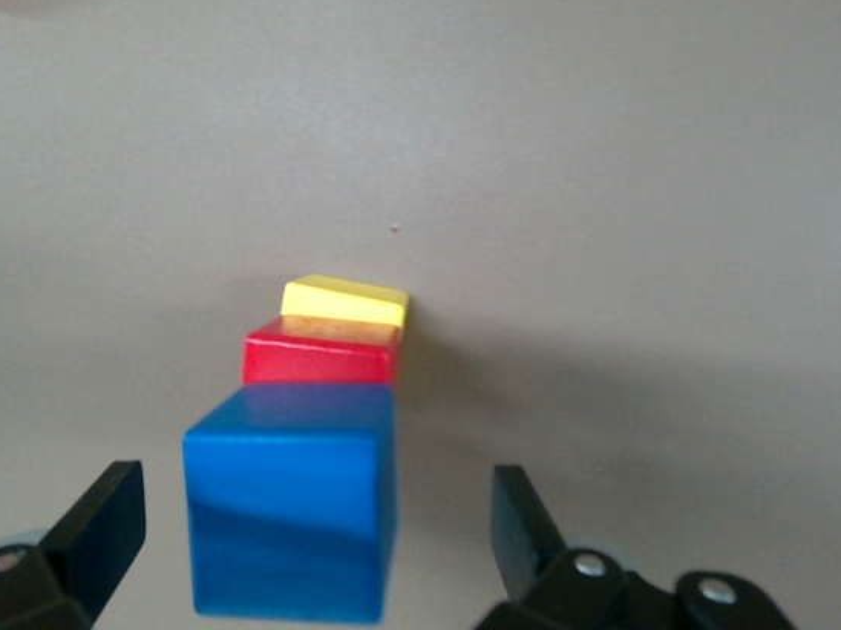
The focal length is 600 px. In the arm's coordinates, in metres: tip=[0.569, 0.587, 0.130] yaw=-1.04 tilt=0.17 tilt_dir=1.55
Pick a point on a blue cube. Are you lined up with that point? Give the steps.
Blue cube: pixel (290, 520)
Where the gripper would land: (324, 480)
Offset right in the picture ≈ -0.002 m
Offset up in the picture ≈ 0.001 m
Picture right, in the arm's axes = (cos(yaw), sin(yaw)) = (cos(-1.04), sin(-1.04)) = (0.506, -0.862)
Picture up, in the arm's axes = (-sin(yaw), cos(yaw)) = (0.862, 0.506)
Move = offset right · picture right + offset up · picture up = -0.002 · (0.506, -0.862) + 0.001 · (0.862, 0.506) = (0.000, 0.002) m
Target = tip + move = (0.569, 0.587) + (0.000, 0.002) = (0.569, 0.589) m
Length of the move = √(0.000² + 0.002²) = 0.002 m
Lined up (within 0.02 m)? 0.002 < 0.02, so yes
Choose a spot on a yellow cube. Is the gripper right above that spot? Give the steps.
Yellow cube: pixel (343, 299)
Where the gripper would land: (324, 480)
Offset right in the picture ≈ -0.007 m (measured in the arm's xy plane; from this camera angle, the point appears right of the landing spot)
Offset up in the picture ≈ 0.043 m
Picture right, in the arm's axes = (cos(yaw), sin(yaw)) = (cos(-1.04), sin(-1.04)) = (0.506, -0.862)
Picture up, in the arm's axes = (-sin(yaw), cos(yaw)) = (0.862, 0.506)
Move = offset right · picture right + offset up · picture up = -0.007 · (0.506, -0.862) + 0.043 · (0.862, 0.506) = (0.034, 0.028) m
Target = tip + move = (0.569, 0.587) + (0.034, 0.028) = (0.603, 0.615) m
Length of the move = √(0.034² + 0.028²) = 0.044 m
Lined up (within 0.02 m)? 0.044 ≥ 0.02, so no
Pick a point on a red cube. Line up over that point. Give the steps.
Red cube: pixel (317, 353)
Where the gripper would land: (324, 480)
Offset right in the picture ≈ -0.007 m
Offset up in the picture ≈ 0.030 m
Picture right, in the arm's axes = (cos(yaw), sin(yaw)) = (cos(-1.04), sin(-1.04)) = (0.506, -0.862)
Picture up, in the arm's axes = (-sin(yaw), cos(yaw)) = (0.862, 0.506)
Move = offset right · picture right + offset up · picture up = -0.007 · (0.506, -0.862) + 0.030 · (0.862, 0.506) = (0.022, 0.021) m
Target = tip + move = (0.569, 0.587) + (0.022, 0.021) = (0.591, 0.608) m
Length of the move = √(0.022² + 0.021²) = 0.030 m
Lined up before the move (within 0.02 m)? 0.030 ≥ 0.02, so no
